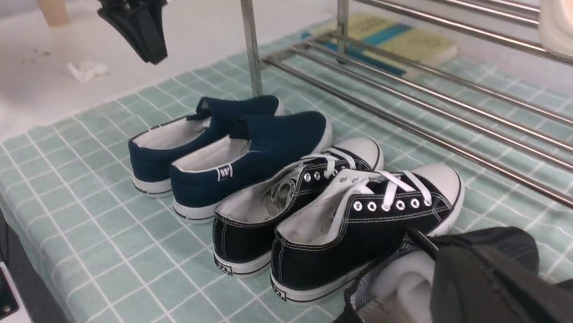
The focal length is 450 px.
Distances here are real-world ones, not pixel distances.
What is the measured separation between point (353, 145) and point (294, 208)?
150 mm

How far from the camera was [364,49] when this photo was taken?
3.181 ft

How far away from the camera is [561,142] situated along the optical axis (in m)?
0.630

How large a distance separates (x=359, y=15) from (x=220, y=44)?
35.6 cm

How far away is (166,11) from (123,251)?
2.911 ft

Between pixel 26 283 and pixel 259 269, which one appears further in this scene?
pixel 26 283

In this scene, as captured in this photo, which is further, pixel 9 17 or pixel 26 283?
pixel 9 17

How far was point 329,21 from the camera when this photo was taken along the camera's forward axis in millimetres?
1165

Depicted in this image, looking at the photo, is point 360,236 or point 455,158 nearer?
point 360,236

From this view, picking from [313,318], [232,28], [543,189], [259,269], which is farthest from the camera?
[232,28]

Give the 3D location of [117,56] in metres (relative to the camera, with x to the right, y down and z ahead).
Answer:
(-0.383, -0.237, 1.043)

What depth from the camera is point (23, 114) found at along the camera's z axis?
0.844m

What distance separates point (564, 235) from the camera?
1.771 feet

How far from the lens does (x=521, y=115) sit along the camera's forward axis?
76.9cm

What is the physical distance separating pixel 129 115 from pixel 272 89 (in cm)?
26.5

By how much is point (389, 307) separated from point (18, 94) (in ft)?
2.738

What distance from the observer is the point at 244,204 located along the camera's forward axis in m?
0.516

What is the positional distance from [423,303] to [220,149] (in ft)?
1.048

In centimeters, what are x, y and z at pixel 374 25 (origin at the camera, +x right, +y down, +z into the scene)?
(20.6, -31.7, 108.2)

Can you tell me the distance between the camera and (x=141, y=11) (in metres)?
0.467

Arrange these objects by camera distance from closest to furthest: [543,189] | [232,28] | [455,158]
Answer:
1. [543,189]
2. [455,158]
3. [232,28]

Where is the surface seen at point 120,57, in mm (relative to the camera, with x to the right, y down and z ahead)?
(-376, -236, 1042)

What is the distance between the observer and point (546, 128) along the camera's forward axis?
2.407ft
